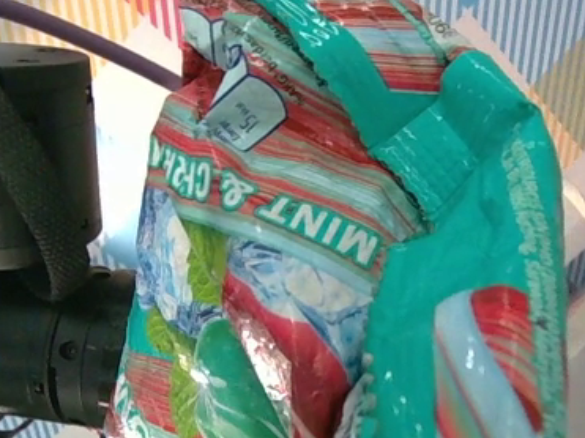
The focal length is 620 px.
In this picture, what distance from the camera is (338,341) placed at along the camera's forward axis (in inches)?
2.73

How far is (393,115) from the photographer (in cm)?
7.8

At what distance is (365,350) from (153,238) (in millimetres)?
49

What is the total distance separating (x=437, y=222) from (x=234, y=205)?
2.7 centimetres

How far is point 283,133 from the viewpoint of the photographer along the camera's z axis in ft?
0.276

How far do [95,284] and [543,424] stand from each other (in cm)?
18.2

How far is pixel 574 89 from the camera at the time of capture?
524 millimetres

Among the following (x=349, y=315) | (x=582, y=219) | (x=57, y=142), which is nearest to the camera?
(x=349, y=315)

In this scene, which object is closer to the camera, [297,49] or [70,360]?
[297,49]

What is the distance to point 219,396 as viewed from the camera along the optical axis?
91 mm

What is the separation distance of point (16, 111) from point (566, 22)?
460 millimetres

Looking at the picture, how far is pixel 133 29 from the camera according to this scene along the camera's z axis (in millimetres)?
466

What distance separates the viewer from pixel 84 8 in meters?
0.458

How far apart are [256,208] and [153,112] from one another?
417 millimetres

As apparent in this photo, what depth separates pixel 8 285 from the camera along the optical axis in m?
0.208

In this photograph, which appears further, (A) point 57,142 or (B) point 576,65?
(B) point 576,65

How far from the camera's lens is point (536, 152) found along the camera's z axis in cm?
6.8

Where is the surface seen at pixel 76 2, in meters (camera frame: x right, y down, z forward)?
(-0.151, -0.152, 0.456)

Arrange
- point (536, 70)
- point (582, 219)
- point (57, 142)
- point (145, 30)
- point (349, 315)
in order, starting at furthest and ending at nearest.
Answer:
1. point (582, 219)
2. point (536, 70)
3. point (145, 30)
4. point (57, 142)
5. point (349, 315)

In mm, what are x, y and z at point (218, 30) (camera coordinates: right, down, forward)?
(-11, -28, 94)

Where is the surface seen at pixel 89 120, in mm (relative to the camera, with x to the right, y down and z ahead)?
(-62, -30, 197)

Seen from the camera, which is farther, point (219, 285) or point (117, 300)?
point (117, 300)
